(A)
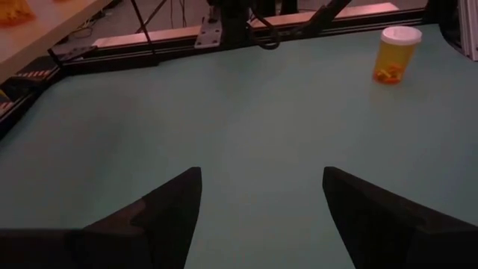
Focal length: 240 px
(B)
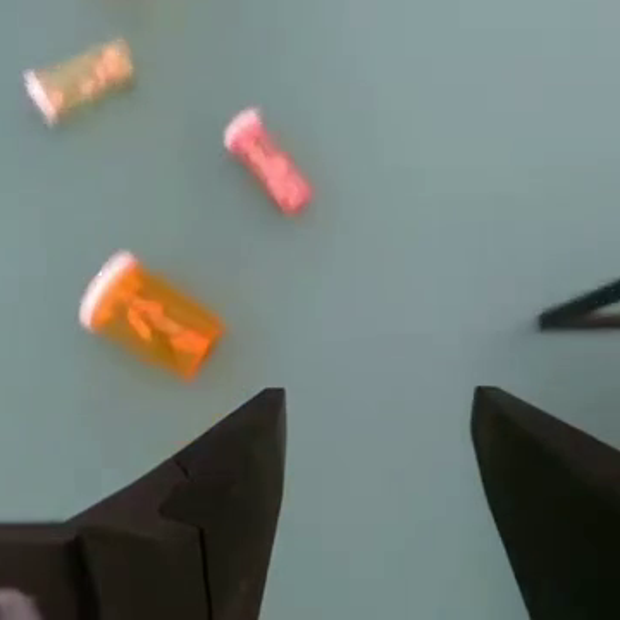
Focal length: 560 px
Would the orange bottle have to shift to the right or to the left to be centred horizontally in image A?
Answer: Left
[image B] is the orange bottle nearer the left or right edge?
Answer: Left
